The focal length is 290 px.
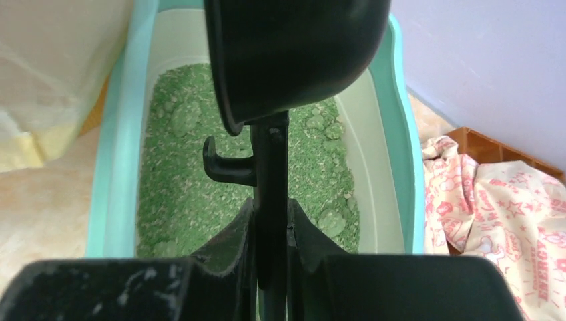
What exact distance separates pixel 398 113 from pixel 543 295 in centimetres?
30.5

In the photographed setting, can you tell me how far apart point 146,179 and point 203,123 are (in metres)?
0.10

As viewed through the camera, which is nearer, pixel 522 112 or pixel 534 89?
pixel 534 89

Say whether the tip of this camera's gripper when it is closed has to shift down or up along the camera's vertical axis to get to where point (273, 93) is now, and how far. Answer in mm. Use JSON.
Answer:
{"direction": "up", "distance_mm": 37}

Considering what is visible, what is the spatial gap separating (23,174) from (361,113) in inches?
16.61

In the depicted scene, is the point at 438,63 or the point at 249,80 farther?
the point at 438,63

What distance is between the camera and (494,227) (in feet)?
1.33

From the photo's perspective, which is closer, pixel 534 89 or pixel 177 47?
pixel 177 47

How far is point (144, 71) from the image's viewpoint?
22.7 cm

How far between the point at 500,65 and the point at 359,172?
1.010ft

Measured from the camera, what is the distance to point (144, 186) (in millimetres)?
341

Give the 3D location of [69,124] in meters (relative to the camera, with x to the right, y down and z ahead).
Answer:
(-0.169, -0.030, 0.225)

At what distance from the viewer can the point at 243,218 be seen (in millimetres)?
111

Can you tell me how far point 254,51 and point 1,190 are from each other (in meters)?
0.38

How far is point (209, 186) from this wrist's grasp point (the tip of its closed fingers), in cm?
23.2

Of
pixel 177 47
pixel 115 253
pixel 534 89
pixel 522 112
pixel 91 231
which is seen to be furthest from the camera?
pixel 522 112

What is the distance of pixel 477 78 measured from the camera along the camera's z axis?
50.7 centimetres

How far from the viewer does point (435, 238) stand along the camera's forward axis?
40.8cm

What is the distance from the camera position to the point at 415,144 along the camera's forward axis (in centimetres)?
30.0

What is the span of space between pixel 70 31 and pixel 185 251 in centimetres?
24.0

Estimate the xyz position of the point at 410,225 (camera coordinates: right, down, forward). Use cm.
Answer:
(13.3, 6.5, 30.0)

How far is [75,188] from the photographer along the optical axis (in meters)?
0.33

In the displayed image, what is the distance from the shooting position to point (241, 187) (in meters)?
0.38

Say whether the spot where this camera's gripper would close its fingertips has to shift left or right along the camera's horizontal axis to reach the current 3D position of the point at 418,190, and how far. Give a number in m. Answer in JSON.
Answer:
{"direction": "right", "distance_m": 0.141}

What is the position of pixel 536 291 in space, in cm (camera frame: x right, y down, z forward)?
(32.7, 16.7, 36.9)

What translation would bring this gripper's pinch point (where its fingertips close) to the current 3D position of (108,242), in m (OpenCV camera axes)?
(-0.123, 0.037, 0.058)

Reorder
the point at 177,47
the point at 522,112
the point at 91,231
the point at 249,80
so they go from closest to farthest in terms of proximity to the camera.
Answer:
the point at 249,80, the point at 91,231, the point at 177,47, the point at 522,112
